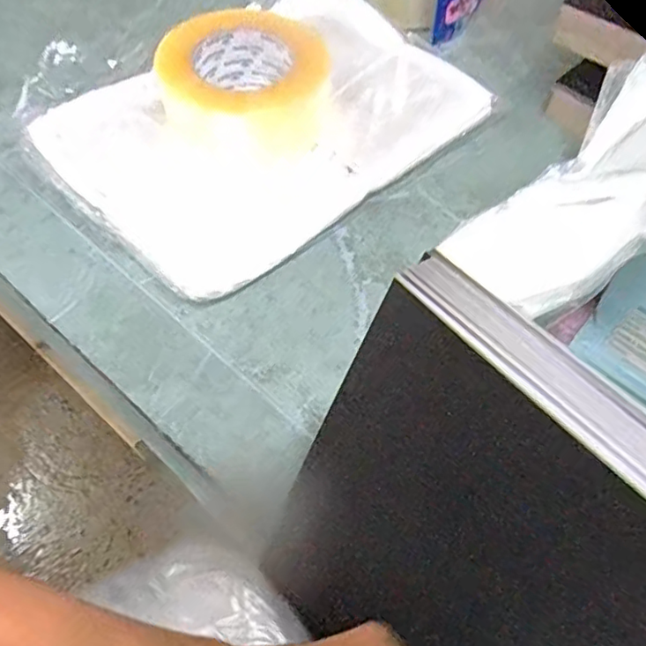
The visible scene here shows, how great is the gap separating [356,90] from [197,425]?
34.4cm

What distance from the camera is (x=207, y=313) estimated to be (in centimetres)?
44.1

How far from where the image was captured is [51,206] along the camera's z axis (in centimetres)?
50.8

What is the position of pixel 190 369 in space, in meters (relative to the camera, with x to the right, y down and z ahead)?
(-0.091, 0.034, 0.419)

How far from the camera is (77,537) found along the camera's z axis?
1.182m

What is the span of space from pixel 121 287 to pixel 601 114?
1.353ft

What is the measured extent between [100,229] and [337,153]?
0.655 ft

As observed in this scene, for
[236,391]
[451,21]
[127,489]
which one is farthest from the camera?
[127,489]

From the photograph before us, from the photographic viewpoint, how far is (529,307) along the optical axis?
0.396 m

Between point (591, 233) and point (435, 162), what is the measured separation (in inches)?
6.90

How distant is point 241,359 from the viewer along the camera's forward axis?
424 mm

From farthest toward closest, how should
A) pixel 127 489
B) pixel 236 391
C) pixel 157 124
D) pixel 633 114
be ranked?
1. pixel 127 489
2. pixel 157 124
3. pixel 633 114
4. pixel 236 391

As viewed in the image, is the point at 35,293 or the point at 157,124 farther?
the point at 157,124

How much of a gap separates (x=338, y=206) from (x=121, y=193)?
0.183 metres

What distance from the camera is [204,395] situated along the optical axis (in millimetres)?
408

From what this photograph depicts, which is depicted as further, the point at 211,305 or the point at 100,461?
the point at 100,461

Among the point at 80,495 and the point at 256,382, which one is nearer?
the point at 256,382

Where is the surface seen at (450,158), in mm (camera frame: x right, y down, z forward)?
(115, -144, 539)

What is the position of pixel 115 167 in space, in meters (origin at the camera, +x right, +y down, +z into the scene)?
(-0.169, -0.125, 0.526)

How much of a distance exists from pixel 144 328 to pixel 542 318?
0.918 feet

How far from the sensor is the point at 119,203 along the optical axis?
0.523 m

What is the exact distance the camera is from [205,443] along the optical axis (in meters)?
0.384

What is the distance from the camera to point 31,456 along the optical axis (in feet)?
4.305
